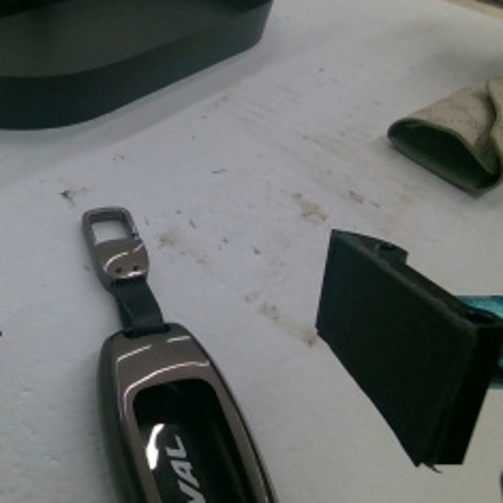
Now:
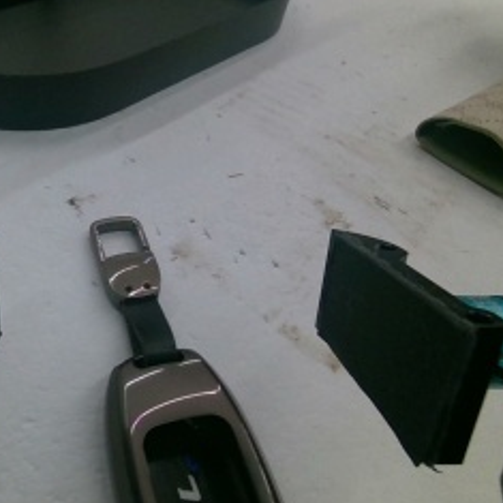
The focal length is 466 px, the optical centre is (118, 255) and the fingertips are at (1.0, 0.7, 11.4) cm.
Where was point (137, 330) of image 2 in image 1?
[127, 307]
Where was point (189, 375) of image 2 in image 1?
[177, 349]
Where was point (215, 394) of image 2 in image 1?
[202, 366]
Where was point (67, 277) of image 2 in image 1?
[61, 262]
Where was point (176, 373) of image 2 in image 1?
[165, 348]
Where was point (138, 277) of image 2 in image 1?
[127, 260]
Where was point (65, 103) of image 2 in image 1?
[58, 104]
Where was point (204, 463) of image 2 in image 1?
[191, 429]
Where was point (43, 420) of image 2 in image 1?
[40, 391]
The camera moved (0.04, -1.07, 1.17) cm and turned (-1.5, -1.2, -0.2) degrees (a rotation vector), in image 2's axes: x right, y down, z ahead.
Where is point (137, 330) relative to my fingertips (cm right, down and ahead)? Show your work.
In image 1: (127, 307)
Lens distortion: small
With the camera's turn undone = (127, 307) rotated by (1.5, 1.2, 0.2) degrees = (137, 295)
Parallax in y = 295 − 330 = -35 px
Pixels from centre = 295 − 255 = 40 px
Depth = (focal length × move down − pixels from centre × move ahead) ÷ parallax = (466 × (-1.07) − 40 × 1.17) ÷ (-35) = (-498.62 − 46.8) ÷ (-35) = -545.42 ÷ (-35) = 15.6 cm
Right of the camera = (x − centre x) × depth ÷ focal length = (137 − 118) × 15.6 ÷ 466 = 0.6 cm
Down from the camera = (y − centre y) × depth ÷ focal length = (330 − 255) × 15.6 ÷ 466 = 2.5 cm
Offset = (right, down, depth) − fingertips = (0.6, 2.5, 15.6) − (1.0, 0.7, 11.4) = (-0.4, 1.8, 4.2) cm
Between the fingers? no
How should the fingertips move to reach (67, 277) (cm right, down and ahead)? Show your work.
In image 1: (61, 262)
Lens distortion: small
With the camera's turn undone = (61, 262) rotated by (1.5, 1.2, 0.2) degrees = (71, 250)
Parallax in y = 250 − 277 = -27 px
Pixels from centre = 250 − 255 = -5 px
Depth = (focal length × move down − pixels from centre × move ahead) ÷ parallax = (466 × (-1.07) − (-5) × 1.17) ÷ (-27) = (-498.62 − (-5.85)) ÷ (-27) = -492.77 ÷ (-27) = 18.3 cm
Right of the camera = (x − centre x) × depth ÷ focal length = (67 − 118) × 18.3 ÷ 466 = -2.0 cm
Down from the camera = (y − centre y) × depth ÷ focal length = (277 − 255) × 18.3 ÷ 466 = 0.9 cm
Offset = (right, down, depth) − fingertips = (-2.0, 0.9, 18.3) − (1.0, 0.7, 11.4) = (-3.0, 0.2, 6.9) cm
Between the fingers? no
